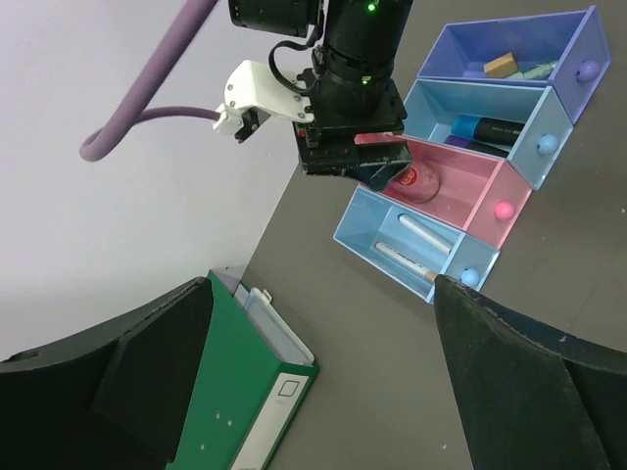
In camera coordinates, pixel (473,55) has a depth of 48.4 cm.
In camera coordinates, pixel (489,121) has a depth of 43.5 cm.
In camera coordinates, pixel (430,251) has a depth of 45.6 cm.
